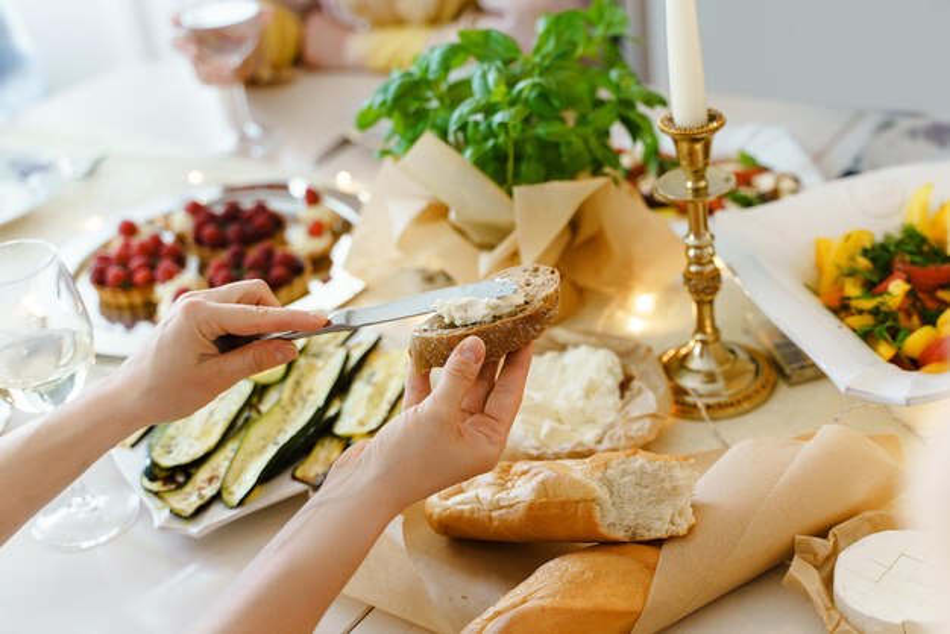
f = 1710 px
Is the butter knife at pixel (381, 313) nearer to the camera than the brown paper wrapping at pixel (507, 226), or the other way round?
The butter knife.
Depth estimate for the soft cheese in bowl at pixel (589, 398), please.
Approximately 1.20 meters.
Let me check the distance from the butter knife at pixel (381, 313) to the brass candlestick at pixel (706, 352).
Approximately 0.28 meters.
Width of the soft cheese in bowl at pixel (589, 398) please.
Approximately 0.11 meters.
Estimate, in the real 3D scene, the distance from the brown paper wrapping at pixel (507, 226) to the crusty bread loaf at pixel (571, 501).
Approximately 0.36 meters.
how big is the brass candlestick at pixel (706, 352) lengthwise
Approximately 0.21 meters.
